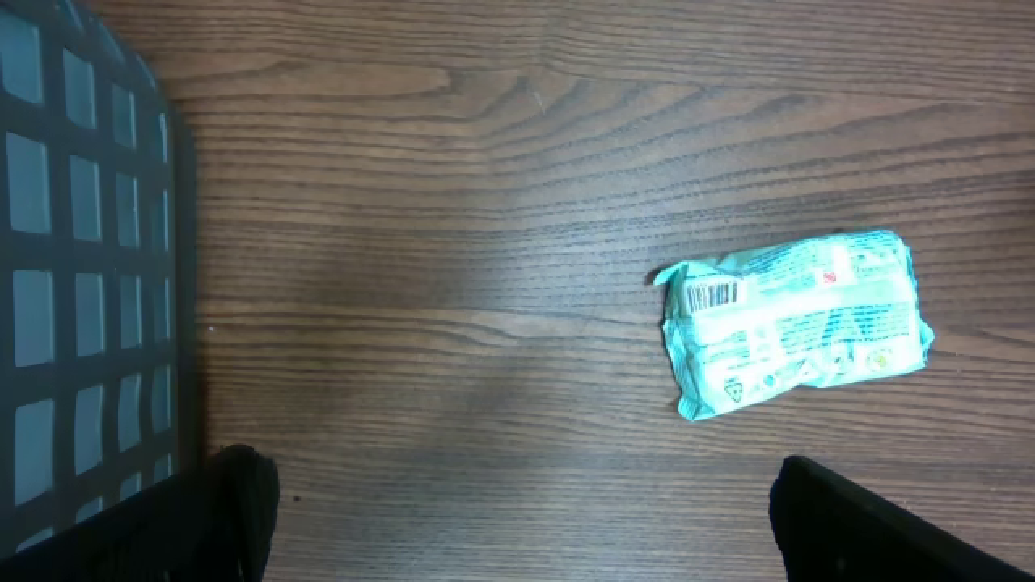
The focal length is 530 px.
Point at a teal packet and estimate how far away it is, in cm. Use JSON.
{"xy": [793, 314], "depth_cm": 24.7}
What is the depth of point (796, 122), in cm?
27.5
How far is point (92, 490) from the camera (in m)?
0.164
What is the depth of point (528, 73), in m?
0.268
